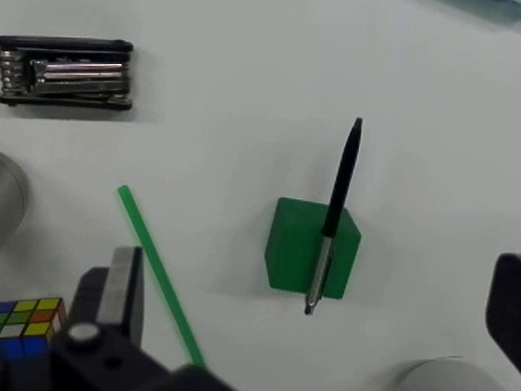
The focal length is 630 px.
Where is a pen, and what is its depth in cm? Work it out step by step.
Pixel: (354, 136)
Edges: (309, 314), (357, 118)
Span in pixels = √((357 - 309)² + (314 - 118)²) = 202 px
Real span ≈ 13.3 cm
Distance = focal length · real span / span in pixels = 630 · 13.3 / 202 = 41.5 cm
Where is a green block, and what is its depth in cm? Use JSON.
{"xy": [292, 245], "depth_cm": 41.3}
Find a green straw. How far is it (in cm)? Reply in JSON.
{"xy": [124, 189], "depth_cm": 45.6}
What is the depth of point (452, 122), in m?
0.430
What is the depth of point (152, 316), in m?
0.494
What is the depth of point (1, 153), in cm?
44.8
